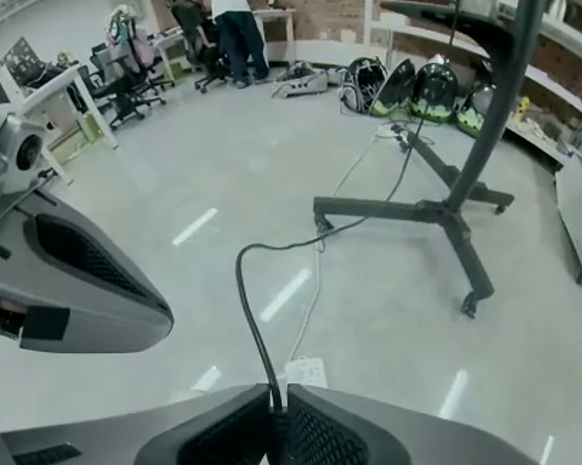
The estimated depth of pixel (428, 236) from the camera is 670 millimetres.
A string stretched from pixel (326, 276) to pixel (115, 268) would measure 544 millimetres.
Looking through the camera, pixel (115, 268) is about 94 millimetres away.
Out of pixel (216, 232) and pixel (170, 153), closest to the camera is pixel (216, 232).
From where the picture was taken, pixel (333, 102) is about 1533 millimetres away.
Relative to the camera, pixel (95, 392) sits at a depth of 385 millimetres.
The z-distance from the camera to pixel (326, 276) is 592 millimetres.
Pixel (216, 232) and pixel (95, 392) are 654 millimetres apart.
